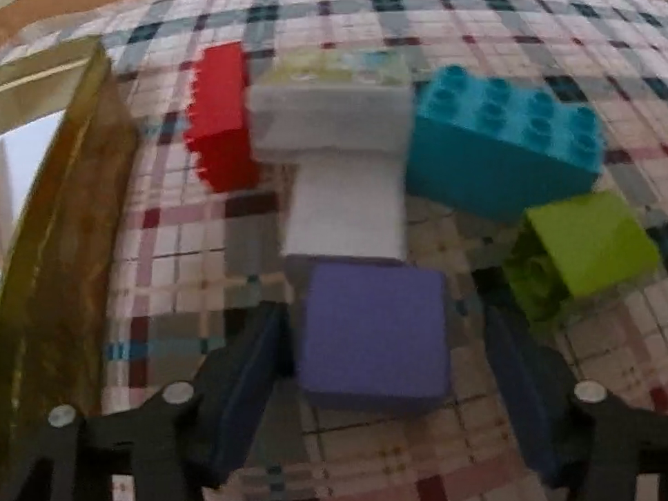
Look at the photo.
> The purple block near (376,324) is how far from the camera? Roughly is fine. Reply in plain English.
The purple block near (376,324) sits about 11 centimetres away.
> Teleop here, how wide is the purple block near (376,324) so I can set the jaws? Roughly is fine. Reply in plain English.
I'd say 4 centimetres.
